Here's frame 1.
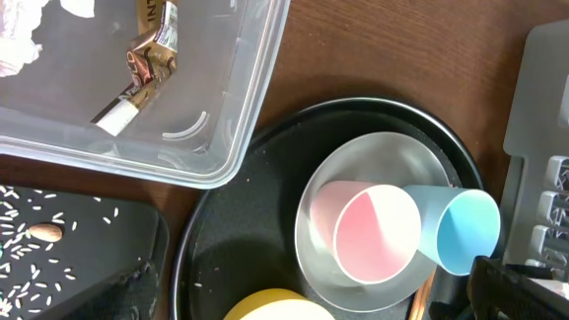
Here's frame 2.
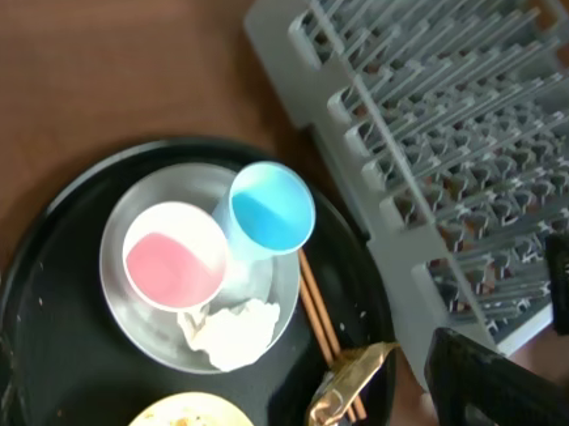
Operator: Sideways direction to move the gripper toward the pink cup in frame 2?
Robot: left
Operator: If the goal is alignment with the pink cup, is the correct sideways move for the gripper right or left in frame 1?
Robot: right
